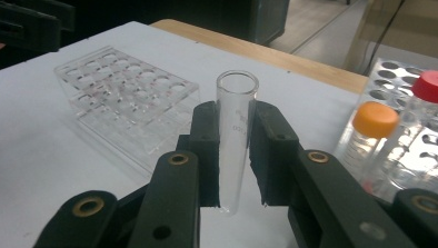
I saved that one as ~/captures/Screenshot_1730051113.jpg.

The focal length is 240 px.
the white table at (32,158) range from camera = 270 millimeters
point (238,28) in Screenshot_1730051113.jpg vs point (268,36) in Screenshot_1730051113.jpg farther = point (268,36) in Screenshot_1730051113.jpg
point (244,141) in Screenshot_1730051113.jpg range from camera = 96 millimeters
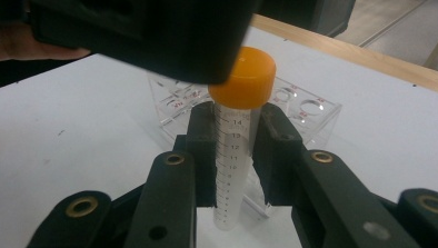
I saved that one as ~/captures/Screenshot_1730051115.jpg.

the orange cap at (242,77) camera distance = 64 millimeters
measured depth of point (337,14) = 1602 millimeters
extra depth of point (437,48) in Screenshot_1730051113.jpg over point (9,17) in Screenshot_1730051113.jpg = 1023 millimeters
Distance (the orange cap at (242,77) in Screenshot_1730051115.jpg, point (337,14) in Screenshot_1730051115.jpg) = 1866 millimeters
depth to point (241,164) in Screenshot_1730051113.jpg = 98 millimeters
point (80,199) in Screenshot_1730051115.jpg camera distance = 57 millimeters
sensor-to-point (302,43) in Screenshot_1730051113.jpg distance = 2093 millimeters
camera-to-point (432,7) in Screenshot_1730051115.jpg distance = 2367 millimeters
